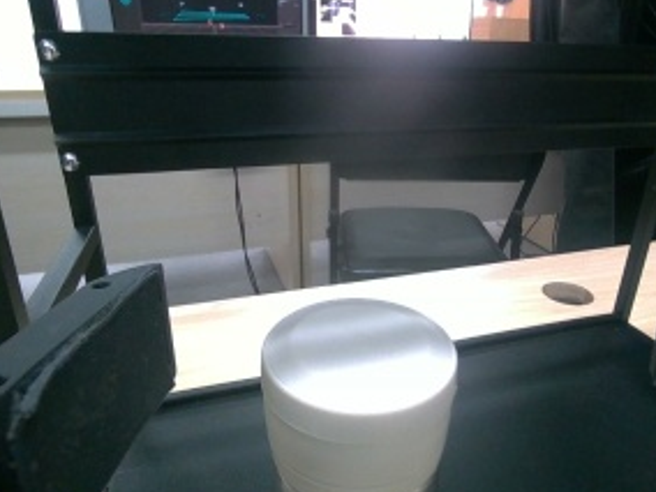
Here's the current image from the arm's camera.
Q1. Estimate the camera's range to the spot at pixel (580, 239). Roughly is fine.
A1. It's about 1.6 m away.

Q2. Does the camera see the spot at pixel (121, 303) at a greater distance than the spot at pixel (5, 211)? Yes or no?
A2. No.

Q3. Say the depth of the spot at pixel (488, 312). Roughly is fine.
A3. About 0.5 m.

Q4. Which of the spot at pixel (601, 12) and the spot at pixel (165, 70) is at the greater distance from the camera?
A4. The spot at pixel (601, 12), I'd say.

